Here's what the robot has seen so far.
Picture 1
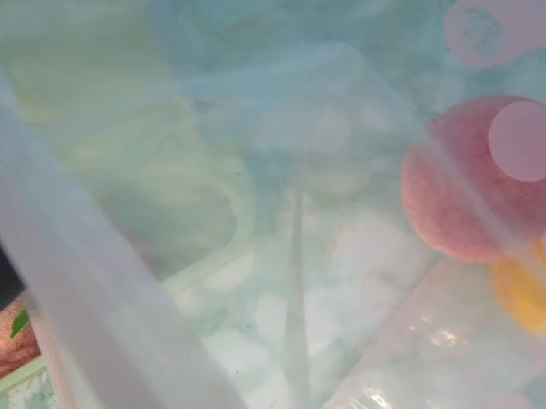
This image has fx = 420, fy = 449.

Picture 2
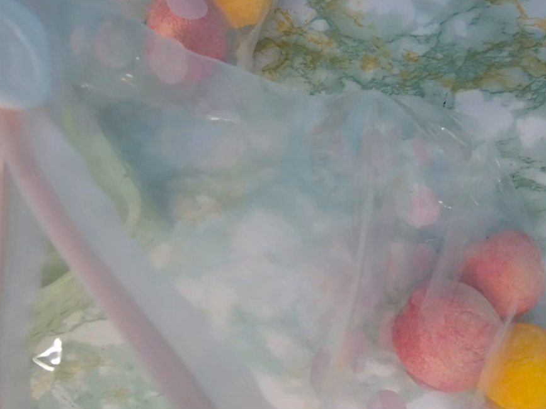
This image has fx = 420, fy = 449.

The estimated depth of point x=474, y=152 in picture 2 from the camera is 0.340 m.
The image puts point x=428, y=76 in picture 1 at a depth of 0.266 m.
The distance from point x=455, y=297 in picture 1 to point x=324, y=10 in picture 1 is 0.189 m.
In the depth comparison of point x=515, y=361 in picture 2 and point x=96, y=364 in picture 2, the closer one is point x=515, y=361 in picture 2.
